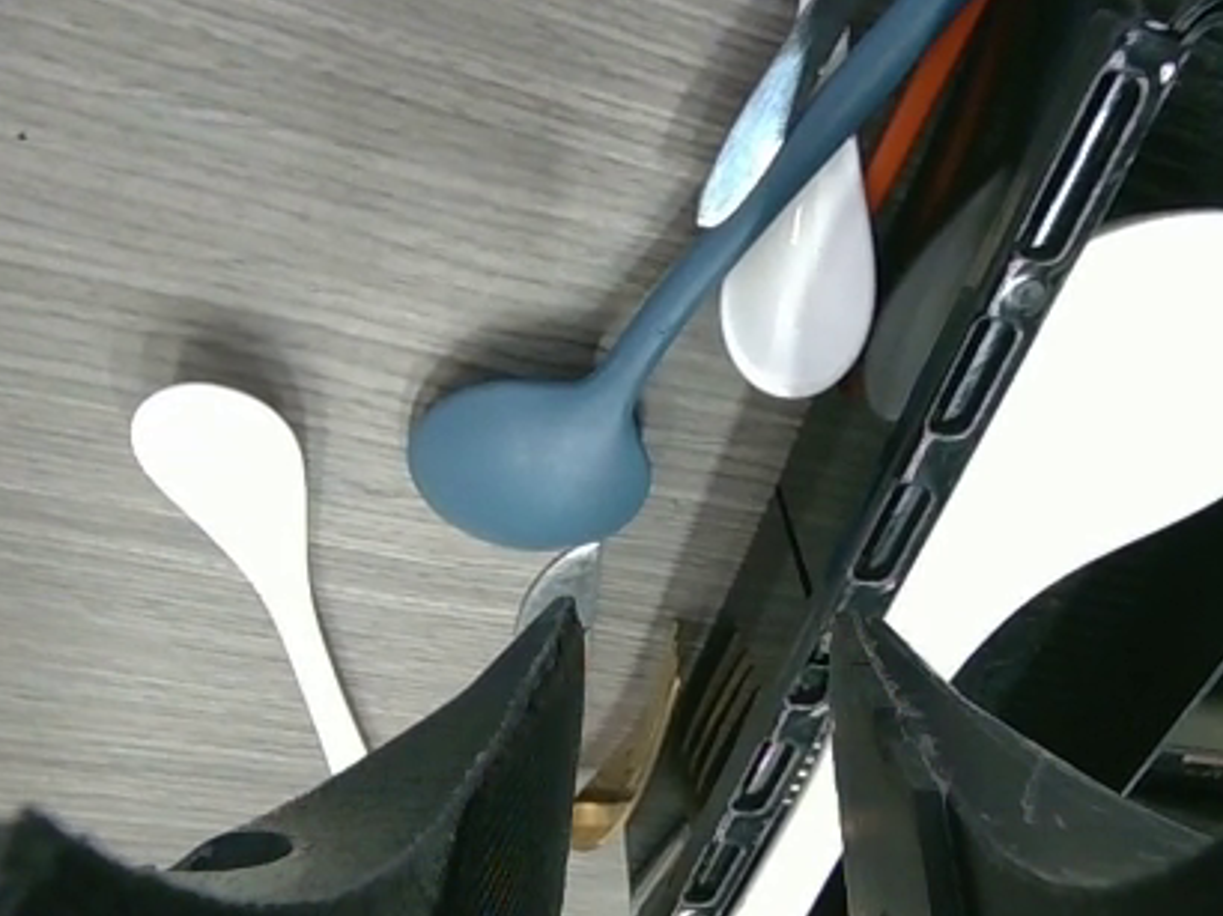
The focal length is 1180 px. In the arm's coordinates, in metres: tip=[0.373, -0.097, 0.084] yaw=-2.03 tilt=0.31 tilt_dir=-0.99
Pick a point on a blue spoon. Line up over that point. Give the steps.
Blue spoon: pixel (523, 460)
Spot straight below the gripper: (654, 359)
Error right in the picture ≈ -0.024 m
Error up in the picture ≈ -0.011 m
Picture right, in the arm's axes = (cos(yaw), sin(yaw)) = (cos(-2.03), sin(-2.03)) = (-0.443, -0.896)
Picture up, in the arm's axes = (-sin(yaw), cos(yaw)) = (0.896, -0.443)
Move = error right · picture right + error up · picture up = -0.024 · (-0.443, -0.896) + (-0.011) · (0.896, -0.443) = (0.001, 0.026) m
Target = tip + move = (0.373, -0.097) + (0.001, 0.026) = (0.374, -0.071) m
Length of the move = √(0.001² + 0.026²) = 0.026 m
Already lined up (within 0.02 m)? 0.026 ≥ 0.02, so no
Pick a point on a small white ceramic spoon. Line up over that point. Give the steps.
Small white ceramic spoon: pixel (219, 452)
Spot straight below the gripper: (654, 359)
Error right in the picture ≈ -0.073 m
Error up in the picture ≈ -0.006 m
Picture right, in the arm's axes = (cos(yaw), sin(yaw)) = (cos(-2.03), sin(-2.03)) = (-0.443, -0.896)
Picture up, in the arm's axes = (-sin(yaw), cos(yaw)) = (0.896, -0.443)
Move = error right · picture right + error up · picture up = -0.073 · (-0.443, -0.896) + (-0.006) · (0.896, -0.443) = (0.027, 0.068) m
Target = tip + move = (0.373, -0.097) + (0.027, 0.068) = (0.400, -0.029) m
Length of the move = √(0.027² + 0.068²) = 0.073 m
Already lined up (within 0.02 m)? 0.073 ≥ 0.02, so no
